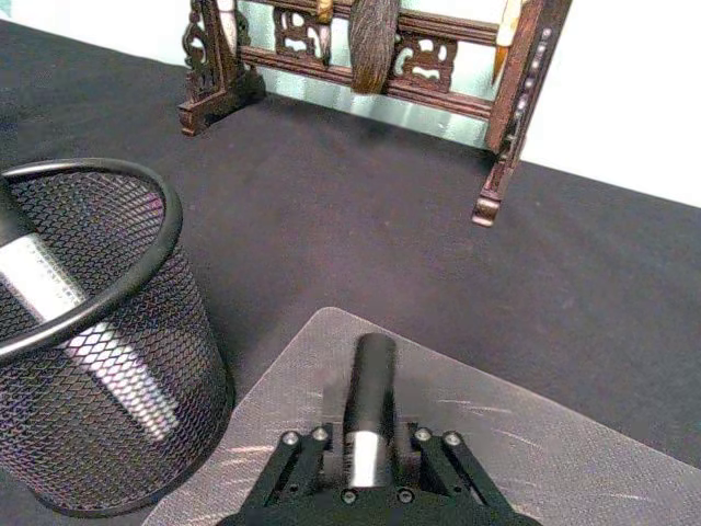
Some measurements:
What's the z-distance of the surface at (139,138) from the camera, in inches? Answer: 14.0 inches.
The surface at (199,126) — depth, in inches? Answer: 14.4 inches.
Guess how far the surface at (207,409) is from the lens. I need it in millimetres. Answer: 162 millimetres.
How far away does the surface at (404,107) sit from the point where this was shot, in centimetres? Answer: 37.6 centimetres.
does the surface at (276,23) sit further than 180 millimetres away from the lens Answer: Yes.
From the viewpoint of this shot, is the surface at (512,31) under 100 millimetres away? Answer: No.
